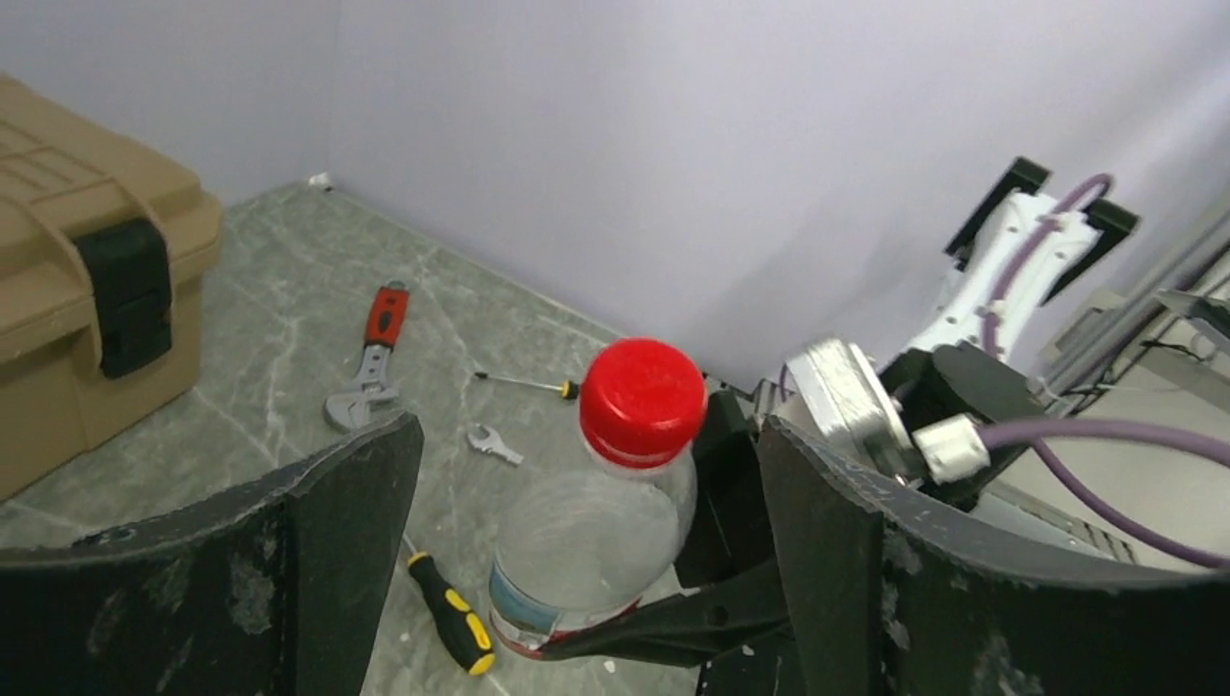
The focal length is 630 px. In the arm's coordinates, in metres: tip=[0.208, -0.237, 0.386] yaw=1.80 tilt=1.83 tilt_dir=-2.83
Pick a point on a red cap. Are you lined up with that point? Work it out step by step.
Red cap: at (643, 387)
Going straight down, the gripper lands at: (587, 425)
Error right in the picture: about 0.010 m
Error up in the picture: about 0.007 m
Picture right, in the arm's axes = (cos(yaw), sin(yaw)) = (cos(1.80), sin(1.80)) = (-0.227, 0.974)
Picture up, in the arm's axes = (-sin(yaw), cos(yaw)) = (-0.974, -0.227)
Move = error right * picture right + error up * picture up = 0.010 * (-0.227, 0.974) + 0.007 * (-0.974, -0.227) = (-0.009, 0.008) m
New position = tip + move = (0.208, -0.237) + (-0.009, 0.008) = (0.199, -0.229) m
Distance to move = sqrt((-0.009)^2 + 0.008^2) = 0.012 m
Lined up (within 0.02 m)? 0.012 < 0.02, so yes
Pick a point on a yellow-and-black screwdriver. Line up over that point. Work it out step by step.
Yellow-and-black screwdriver: at (459, 624)
Going straight down, the gripper lands at: (587, 425)
Error right in the picture: about -0.003 m
Error up in the picture: about 0.142 m (measured parallel to the ground, though from here the point appears below the landing spot)
Picture right, in the arm's axes = (cos(yaw), sin(yaw)) = (cos(1.80), sin(1.80)) = (-0.227, 0.974)
Picture up, in the arm's axes = (-sin(yaw), cos(yaw)) = (-0.974, -0.227)
Move = error right * picture right + error up * picture up = -0.003 * (-0.227, 0.974) + 0.142 * (-0.974, -0.227) = (-0.138, -0.035) m
New position = tip + move = (0.208, -0.237) + (-0.138, -0.035) = (0.070, -0.272) m
Distance to move = sqrt((-0.138)^2 + (-0.035)^2) = 0.142 m
Lined up to begin with (within 0.02 m)? 0.142 >= 0.02, so no
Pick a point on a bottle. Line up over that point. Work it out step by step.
Bottle: at (595, 525)
Going straight down, the gripper lands at: (587, 425)
Error right in the picture: about 0.018 m
Error up in the picture: about 0.021 m (measured parallel to the ground, though from here the point appears below the landing spot)
Picture right, in the arm's axes = (cos(yaw), sin(yaw)) = (cos(1.80), sin(1.80)) = (-0.227, 0.974)
Picture up, in the arm's axes = (-sin(yaw), cos(yaw)) = (-0.974, -0.227)
Move = error right * picture right + error up * picture up = 0.018 * (-0.227, 0.974) + 0.021 * (-0.974, -0.227) = (-0.025, 0.013) m
New position = tip + move = (0.208, -0.237) + (-0.025, 0.013) = (0.183, -0.224) m
Distance to move = sqrt((-0.025)^2 + 0.013^2) = 0.028 m
Lined up to begin with (within 0.02 m)? 0.028 >= 0.02, so no
